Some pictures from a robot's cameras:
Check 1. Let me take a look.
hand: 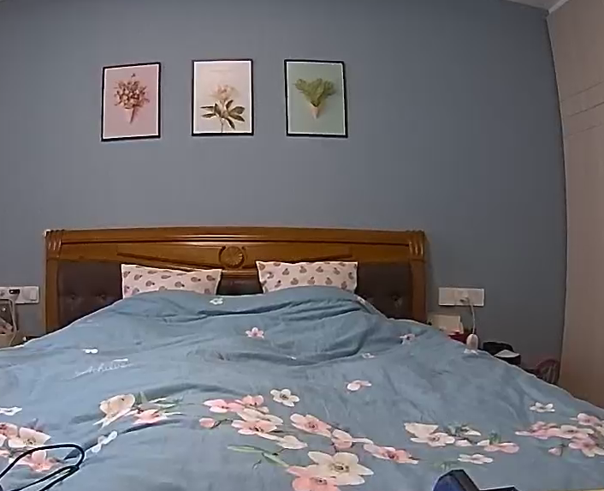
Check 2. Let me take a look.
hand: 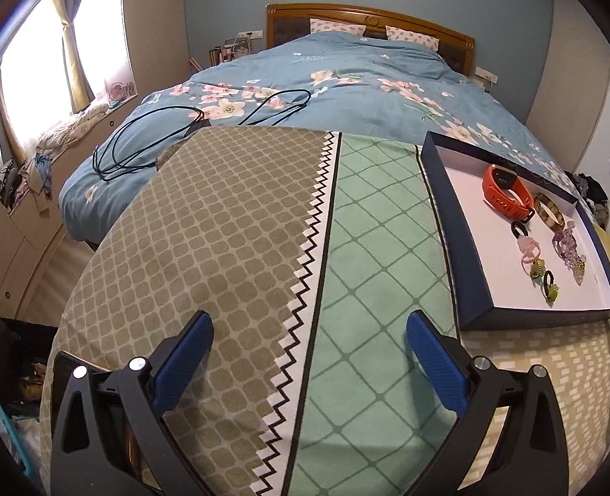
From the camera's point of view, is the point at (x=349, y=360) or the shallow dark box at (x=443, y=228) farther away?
the shallow dark box at (x=443, y=228)
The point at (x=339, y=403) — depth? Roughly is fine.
0.1 m
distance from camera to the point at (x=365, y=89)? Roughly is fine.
0.5 m
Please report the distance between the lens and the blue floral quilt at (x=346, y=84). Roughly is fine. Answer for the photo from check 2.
0.5 m
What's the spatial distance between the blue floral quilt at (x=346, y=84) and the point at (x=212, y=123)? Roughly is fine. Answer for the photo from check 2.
0.3 m
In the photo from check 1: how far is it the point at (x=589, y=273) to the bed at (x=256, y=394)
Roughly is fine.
2.2 m
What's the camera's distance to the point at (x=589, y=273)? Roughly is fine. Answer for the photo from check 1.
2.4 m
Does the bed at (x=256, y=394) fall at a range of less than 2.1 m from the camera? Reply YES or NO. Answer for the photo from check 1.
YES
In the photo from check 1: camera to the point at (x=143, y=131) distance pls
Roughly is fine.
2.5 m
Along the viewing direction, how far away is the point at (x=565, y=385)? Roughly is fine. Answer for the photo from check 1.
2.6 m
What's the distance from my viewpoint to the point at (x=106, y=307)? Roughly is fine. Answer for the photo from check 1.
2.1 m
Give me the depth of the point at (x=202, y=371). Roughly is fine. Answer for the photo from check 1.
1.1 m
